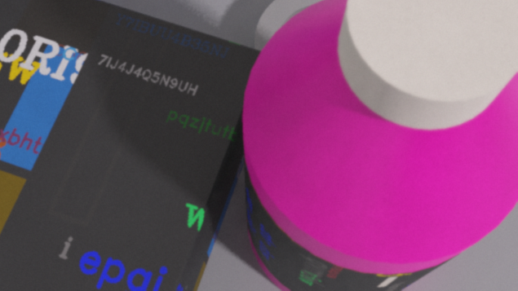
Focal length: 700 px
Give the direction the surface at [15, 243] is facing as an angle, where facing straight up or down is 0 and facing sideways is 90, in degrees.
0

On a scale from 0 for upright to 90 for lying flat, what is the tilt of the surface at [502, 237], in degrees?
90

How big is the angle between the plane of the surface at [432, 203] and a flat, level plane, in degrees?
57

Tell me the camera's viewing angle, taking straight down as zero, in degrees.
18

